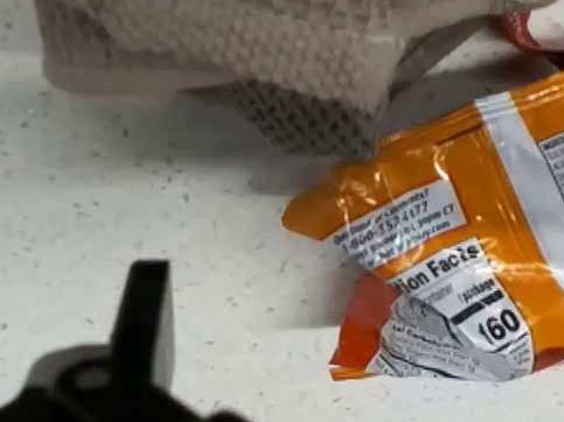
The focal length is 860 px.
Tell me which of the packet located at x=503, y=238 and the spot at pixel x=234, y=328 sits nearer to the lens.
packet located at x=503, y=238

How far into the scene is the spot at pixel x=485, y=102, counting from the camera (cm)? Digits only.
22.2

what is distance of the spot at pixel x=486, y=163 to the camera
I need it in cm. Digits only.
22.7

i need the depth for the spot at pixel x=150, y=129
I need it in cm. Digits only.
24.2

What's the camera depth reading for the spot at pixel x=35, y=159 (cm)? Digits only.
24.7

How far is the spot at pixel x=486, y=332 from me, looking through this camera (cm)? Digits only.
24.0

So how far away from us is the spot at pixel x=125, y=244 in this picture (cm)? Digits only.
27.5

